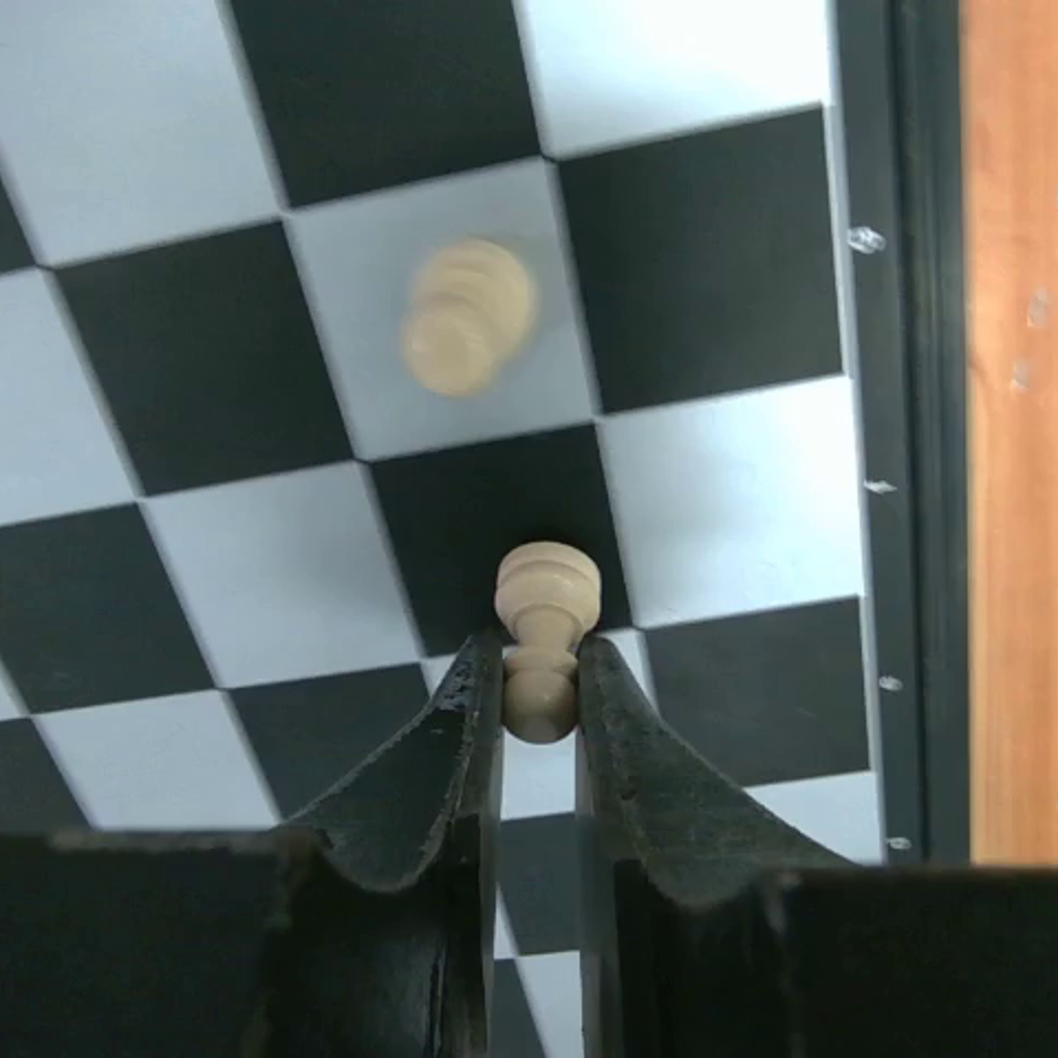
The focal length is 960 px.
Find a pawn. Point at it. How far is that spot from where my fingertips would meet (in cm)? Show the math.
Where the fingertips would meet: pixel (543, 650), depth ≈ 14.9 cm
Pawn: pixel (545, 620), depth ≈ 13.5 cm
Forward = object depth - fingertip depth = 13.5 - 14.9 = -1.4 cm
Right of the fingertips ≈ 0.0 cm
Down from the fingertips ≈ -0.6 cm
Total distance = √(forward² + right² + down²) = √((-1.4)² + 0.0² + (-0.6)²) = 1.5 cm
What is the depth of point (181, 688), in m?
0.161
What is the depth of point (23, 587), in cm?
15.4
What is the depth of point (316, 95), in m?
0.119
